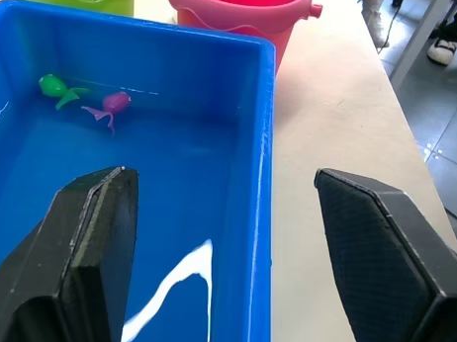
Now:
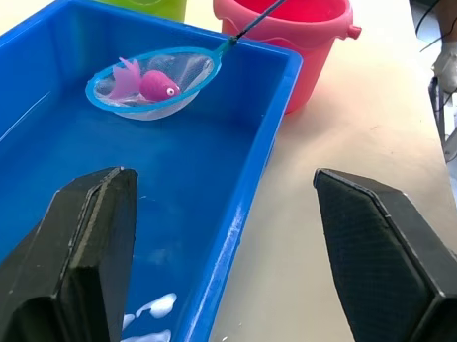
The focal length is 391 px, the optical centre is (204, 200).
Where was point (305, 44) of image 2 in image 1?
[272, 30]
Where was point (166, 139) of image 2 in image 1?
[143, 147]
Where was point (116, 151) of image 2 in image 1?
[92, 168]
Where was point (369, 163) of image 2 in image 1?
[343, 140]
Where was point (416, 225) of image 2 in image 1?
on the gripper
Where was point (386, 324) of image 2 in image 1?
on the gripper
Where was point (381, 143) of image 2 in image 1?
[349, 118]
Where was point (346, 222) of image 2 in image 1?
on the gripper
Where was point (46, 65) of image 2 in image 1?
out of view
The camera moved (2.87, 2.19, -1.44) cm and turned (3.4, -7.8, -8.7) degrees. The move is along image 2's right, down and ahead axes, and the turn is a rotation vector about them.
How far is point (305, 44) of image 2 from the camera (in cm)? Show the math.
Match in image 1: (272, 30)
Lens distortion: small
Without the rotation = (272, 30) rotated by (-3.4, 7.8, 8.7) degrees = (350, 67)
Disparity in x = 350 - 305 = 45 px
Pixels from centre = 350 - 204 = 146 px
Depth = (focal length * move right - pixels from centre * move ahead) / disparity = (391 * 2.87 - 146 * (-1.44)) / 45 = (1122.17 - (-210.24)) / 45 = 1332.41 / 45 = 29.6 cm
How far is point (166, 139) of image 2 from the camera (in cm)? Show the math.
Match in image 1: (143, 147)
Lens distortion: small
Without the rotation = (143, 147) rotated by (-3.4, 7.8, 8.7) degrees = (204, 166)
Disparity in x = 204 - 166 = 38 px
Pixels from centre = 204 - 204 = 0 px
Depth = (focal length * move right - pixels from centre * move ahead) / disparity = (391 * 2.87 - 0 * (-1.44)) / 38 = (1122.17 - 0) / 38 = 1122.17 / 38 = 29.5 cm
